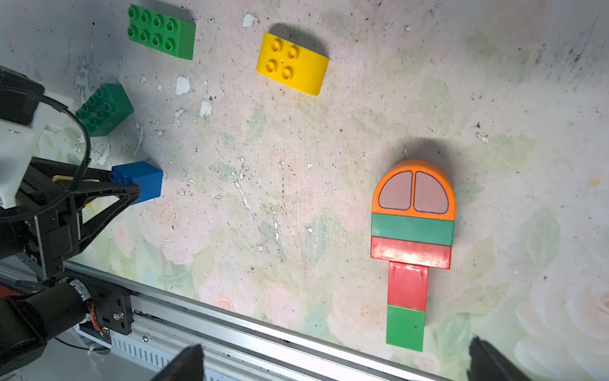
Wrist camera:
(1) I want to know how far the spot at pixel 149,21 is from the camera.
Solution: around 29.8 centimetres
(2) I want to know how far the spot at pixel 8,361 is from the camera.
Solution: around 38.0 centimetres
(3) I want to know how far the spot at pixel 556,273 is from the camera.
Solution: around 21.7 centimetres
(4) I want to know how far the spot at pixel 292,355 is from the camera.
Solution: around 34.7 centimetres
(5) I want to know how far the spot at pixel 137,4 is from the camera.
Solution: around 32.8 centimetres
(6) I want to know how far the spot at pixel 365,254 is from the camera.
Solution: around 28.1 centimetres
